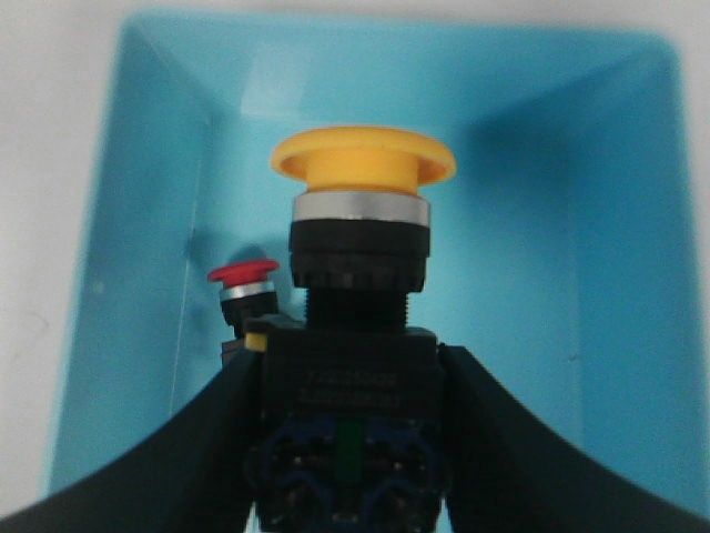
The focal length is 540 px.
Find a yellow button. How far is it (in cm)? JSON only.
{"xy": [341, 158], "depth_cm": 10.5}
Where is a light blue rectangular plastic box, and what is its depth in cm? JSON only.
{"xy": [563, 272], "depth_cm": 31.2}
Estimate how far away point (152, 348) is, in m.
0.277
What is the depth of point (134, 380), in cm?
26.2
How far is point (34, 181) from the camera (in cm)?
33.4
